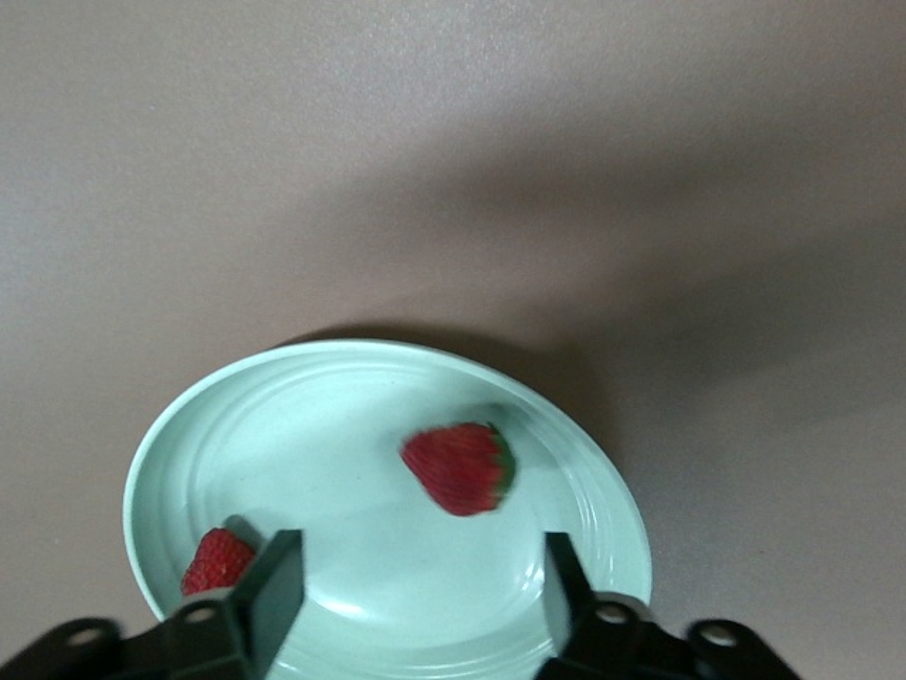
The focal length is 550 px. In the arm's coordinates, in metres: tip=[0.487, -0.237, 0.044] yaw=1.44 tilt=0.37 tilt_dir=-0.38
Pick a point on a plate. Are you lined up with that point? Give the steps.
Plate: at (184, 439)
Spot straight below the gripper: (433, 500)
Gap right in the picture ~ -0.094 m
Gap up in the picture ~ 0.011 m
Picture right, in the arm's axes = (cos(yaw), sin(yaw)) = (cos(1.44), sin(1.44)) = (0.130, 0.991)
Picture up, in the arm's axes = (-sin(yaw), cos(yaw)) = (-0.991, 0.130)
Move = gap right * picture right + gap up * picture up = -0.094 * (0.130, 0.991) + 0.011 * (-0.991, 0.130) = (-0.023, -0.092) m
Goal = tip + move = (0.487, -0.237) + (-0.023, -0.092) = (0.464, -0.329) m
Length of the move = sqrt((-0.023)**2 + (-0.092)**2) = 0.095 m
Lined up (within 0.02 m)? 0.095 >= 0.02, so no
